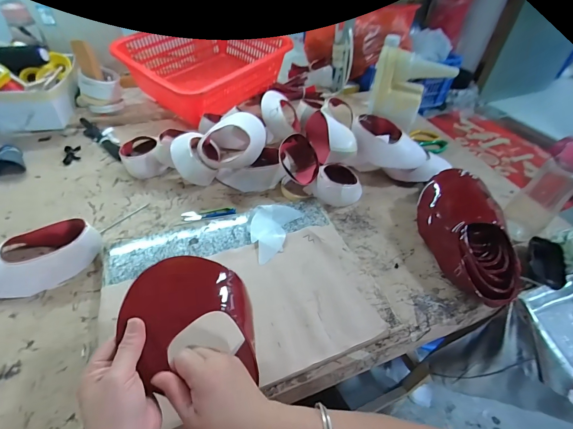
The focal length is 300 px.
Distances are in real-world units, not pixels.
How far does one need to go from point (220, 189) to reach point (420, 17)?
241.4 cm

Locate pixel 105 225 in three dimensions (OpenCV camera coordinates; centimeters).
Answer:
(-33.6, 2.0, 56.0)

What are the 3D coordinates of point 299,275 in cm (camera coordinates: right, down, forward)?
(2.1, 9.8, 48.6)

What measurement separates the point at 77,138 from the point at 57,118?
0.185ft

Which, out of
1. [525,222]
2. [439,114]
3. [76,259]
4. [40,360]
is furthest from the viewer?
[439,114]

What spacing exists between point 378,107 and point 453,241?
423mm

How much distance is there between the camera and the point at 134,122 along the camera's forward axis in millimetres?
807

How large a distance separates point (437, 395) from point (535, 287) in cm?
67.1

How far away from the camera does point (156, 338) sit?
30.2 cm

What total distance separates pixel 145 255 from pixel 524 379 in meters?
0.698

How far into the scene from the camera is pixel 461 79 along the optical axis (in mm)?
2311

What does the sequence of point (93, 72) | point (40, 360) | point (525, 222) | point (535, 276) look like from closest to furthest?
point (40, 360) → point (535, 276) → point (525, 222) → point (93, 72)

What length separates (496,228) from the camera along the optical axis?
493mm

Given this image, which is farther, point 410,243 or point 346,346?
point 410,243

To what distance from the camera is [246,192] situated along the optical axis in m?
0.649

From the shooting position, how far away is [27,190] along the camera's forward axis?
0.608 metres

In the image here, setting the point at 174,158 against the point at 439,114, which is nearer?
the point at 174,158

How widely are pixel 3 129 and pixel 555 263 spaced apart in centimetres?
118.3

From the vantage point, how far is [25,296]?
45.1 cm

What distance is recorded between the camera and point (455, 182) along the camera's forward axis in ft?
1.931

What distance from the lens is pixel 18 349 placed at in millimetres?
402

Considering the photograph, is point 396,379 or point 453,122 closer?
point 396,379

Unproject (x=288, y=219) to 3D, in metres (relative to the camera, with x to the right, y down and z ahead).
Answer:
(0.004, 0.009, 0.574)
